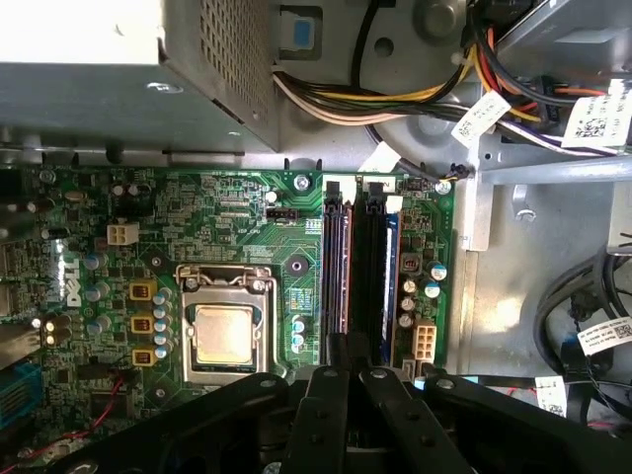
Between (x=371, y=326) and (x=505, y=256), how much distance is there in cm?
8.8

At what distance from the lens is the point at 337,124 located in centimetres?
20.6

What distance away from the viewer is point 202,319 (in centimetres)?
20.5

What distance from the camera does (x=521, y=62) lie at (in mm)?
163

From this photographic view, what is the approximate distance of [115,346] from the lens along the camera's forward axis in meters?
0.214

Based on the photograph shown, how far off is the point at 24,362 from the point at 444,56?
27.8cm

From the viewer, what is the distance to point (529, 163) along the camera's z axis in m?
0.199

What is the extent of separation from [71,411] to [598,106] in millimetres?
277

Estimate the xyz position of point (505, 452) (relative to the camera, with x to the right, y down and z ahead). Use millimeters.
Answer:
(45, 51, 93)

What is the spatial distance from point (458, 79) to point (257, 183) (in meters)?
0.109

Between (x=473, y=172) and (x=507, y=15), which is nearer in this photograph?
(x=507, y=15)

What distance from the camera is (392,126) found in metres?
0.205

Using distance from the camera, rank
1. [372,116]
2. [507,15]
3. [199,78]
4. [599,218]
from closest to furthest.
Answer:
[199,78]
[507,15]
[372,116]
[599,218]

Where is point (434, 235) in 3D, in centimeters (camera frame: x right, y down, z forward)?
(6.1, -0.3, 20.3)

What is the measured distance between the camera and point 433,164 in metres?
0.207

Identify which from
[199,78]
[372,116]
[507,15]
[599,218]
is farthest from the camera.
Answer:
[599,218]

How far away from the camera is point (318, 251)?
20.5 centimetres

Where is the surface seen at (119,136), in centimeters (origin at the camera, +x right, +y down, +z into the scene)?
(-7.8, -4.1, 15.3)

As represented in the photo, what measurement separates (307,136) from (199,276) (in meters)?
0.093

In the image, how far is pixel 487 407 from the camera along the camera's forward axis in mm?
98

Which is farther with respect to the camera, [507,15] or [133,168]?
[133,168]
